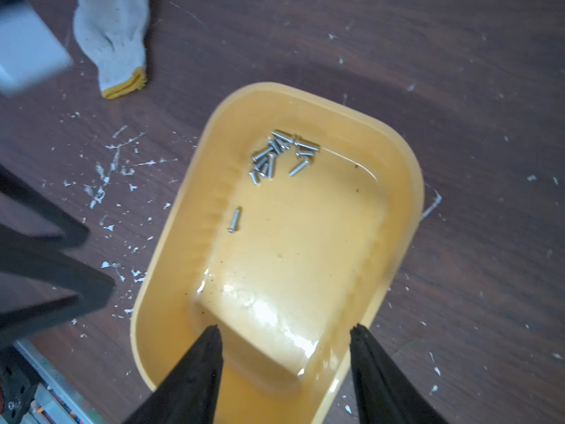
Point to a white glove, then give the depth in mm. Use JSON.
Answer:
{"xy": [115, 48], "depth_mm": 284}

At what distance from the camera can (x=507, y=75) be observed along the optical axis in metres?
0.188

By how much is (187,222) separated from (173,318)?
98 millimetres

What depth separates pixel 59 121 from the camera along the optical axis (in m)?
0.321

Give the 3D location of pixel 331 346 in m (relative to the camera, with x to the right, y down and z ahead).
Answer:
(0.043, 0.112, 0.215)

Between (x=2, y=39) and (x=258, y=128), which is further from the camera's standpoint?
(x=258, y=128)

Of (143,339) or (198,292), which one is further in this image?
(198,292)

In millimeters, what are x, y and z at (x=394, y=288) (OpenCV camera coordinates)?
(95, 61, 205)

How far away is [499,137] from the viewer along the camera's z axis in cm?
18.8

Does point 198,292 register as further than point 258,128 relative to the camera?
Yes

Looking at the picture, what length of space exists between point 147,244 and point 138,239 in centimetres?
1.4

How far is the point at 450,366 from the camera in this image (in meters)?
0.193

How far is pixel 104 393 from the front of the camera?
0.289 m

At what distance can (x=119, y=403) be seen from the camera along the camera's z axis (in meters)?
0.282

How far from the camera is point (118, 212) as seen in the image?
289mm

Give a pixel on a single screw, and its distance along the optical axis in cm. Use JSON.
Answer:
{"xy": [235, 219], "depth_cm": 24.6}

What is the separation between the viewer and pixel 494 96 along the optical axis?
0.623ft

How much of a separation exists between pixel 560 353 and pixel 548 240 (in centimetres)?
7.6

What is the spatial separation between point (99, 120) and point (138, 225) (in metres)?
0.142
